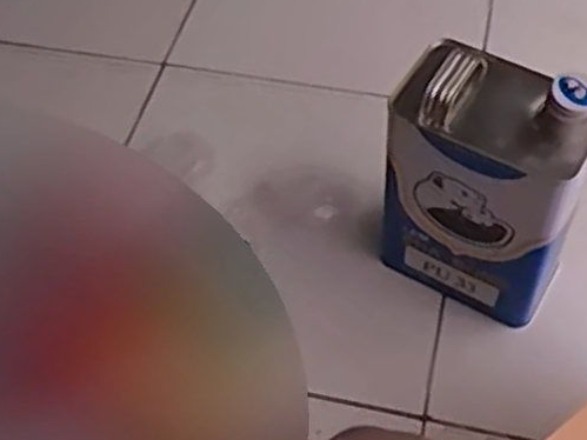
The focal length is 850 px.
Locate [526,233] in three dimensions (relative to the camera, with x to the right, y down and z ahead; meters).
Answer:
(0.196, 0.011, 0.714)

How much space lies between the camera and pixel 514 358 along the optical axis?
2.783ft

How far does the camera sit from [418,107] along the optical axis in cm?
70.3

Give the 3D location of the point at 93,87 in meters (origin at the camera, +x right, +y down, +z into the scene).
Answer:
(-0.262, -0.173, 1.115)

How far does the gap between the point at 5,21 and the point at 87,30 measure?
13.7cm

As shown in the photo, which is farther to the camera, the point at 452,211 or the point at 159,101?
the point at 159,101

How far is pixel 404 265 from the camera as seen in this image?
0.856 m

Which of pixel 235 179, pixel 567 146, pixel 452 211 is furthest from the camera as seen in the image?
pixel 235 179

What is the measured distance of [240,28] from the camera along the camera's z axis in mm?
1238

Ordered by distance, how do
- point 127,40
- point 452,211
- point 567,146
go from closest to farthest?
point 567,146, point 452,211, point 127,40

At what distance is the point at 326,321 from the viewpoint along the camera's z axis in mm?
920

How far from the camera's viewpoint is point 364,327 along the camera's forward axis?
0.929m

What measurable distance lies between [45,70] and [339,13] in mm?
421

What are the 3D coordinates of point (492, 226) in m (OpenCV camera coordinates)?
(0.172, 0.005, 0.733)

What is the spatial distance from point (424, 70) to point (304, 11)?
0.554 metres

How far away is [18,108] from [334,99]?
432mm

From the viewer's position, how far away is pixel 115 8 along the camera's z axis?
4.536ft

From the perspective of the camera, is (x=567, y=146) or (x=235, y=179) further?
(x=235, y=179)

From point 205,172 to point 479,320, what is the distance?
325 millimetres

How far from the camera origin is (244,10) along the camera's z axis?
121.7cm

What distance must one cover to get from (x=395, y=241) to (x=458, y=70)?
20.5 centimetres

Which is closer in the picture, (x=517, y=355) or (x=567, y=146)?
(x=567, y=146)

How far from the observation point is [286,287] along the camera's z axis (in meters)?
0.898
